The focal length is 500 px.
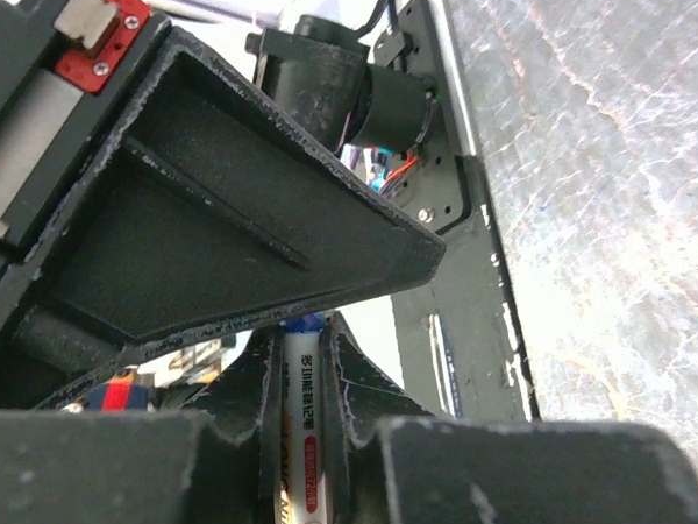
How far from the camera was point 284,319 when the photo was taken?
0.114 m

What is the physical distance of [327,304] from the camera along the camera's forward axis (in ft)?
0.387

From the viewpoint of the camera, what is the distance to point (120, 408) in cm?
101.0

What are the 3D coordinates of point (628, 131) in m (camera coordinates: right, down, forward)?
(0.144, -0.068, 0.270)

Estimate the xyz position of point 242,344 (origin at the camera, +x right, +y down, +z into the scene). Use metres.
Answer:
(-0.157, 0.120, 0.729)

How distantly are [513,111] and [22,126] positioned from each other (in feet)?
1.027

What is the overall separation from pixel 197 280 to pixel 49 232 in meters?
0.032

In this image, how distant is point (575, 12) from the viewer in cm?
30.1

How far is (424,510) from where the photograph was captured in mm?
31

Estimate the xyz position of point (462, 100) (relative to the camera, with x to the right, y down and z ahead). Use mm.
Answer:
(83, -119, 377)

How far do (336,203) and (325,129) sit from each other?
0.716 ft

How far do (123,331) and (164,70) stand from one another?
0.170 feet

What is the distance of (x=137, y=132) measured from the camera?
9.2 centimetres

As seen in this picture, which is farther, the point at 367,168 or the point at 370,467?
the point at 367,168

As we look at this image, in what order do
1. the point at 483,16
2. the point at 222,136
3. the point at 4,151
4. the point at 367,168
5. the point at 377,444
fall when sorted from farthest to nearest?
the point at 367,168 → the point at 483,16 → the point at 222,136 → the point at 4,151 → the point at 377,444

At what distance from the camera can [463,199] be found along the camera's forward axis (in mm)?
357

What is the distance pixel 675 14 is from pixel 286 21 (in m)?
0.494

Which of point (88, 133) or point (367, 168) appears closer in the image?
point (88, 133)

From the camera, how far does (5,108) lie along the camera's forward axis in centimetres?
7.5

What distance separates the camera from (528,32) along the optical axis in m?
0.329

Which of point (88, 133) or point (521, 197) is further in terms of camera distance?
point (521, 197)

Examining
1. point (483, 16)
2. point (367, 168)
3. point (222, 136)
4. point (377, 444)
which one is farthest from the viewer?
point (367, 168)

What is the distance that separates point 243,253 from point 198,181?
18 millimetres
